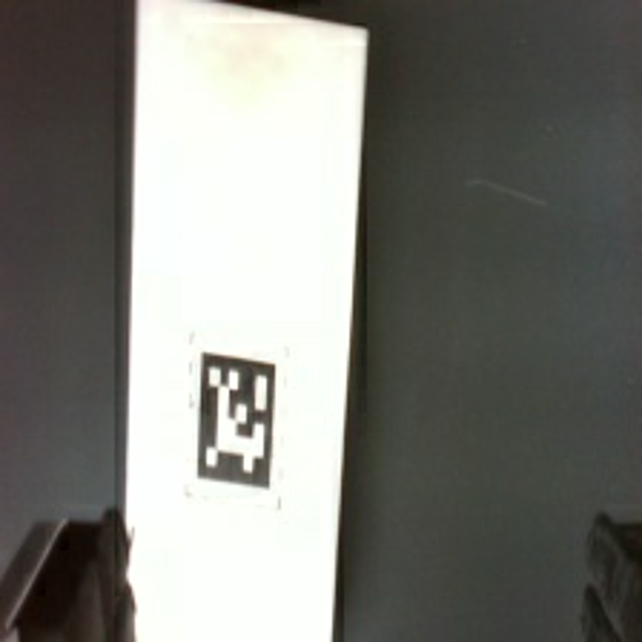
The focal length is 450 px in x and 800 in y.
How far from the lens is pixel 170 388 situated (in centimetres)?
12.3

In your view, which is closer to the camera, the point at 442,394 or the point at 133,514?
the point at 133,514

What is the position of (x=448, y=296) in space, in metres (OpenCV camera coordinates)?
(0.041, -0.004, 0.150)

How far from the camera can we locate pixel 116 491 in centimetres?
15.6

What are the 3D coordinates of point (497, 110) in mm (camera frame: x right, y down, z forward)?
(55, -37, 146)

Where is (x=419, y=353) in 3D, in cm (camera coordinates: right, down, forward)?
(3.2, 0.7, 15.2)

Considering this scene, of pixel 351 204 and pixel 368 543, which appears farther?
pixel 368 543

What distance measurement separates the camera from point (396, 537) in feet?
0.51

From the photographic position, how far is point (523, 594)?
0.16 m

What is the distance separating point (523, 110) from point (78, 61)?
5.63 inches

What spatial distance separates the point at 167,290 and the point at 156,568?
0.04 m

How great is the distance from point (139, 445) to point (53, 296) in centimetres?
5.4

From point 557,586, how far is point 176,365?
13.3 cm

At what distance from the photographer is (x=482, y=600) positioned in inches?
6.20

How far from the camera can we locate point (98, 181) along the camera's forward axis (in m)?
0.15

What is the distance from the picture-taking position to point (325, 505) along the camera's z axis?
0.12 m

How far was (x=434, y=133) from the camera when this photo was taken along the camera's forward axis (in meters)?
0.15

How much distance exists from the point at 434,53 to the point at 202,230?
0.261 ft

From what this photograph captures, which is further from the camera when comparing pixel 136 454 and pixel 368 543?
pixel 368 543

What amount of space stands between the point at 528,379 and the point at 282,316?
0.282 ft

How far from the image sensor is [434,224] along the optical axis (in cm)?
14.9
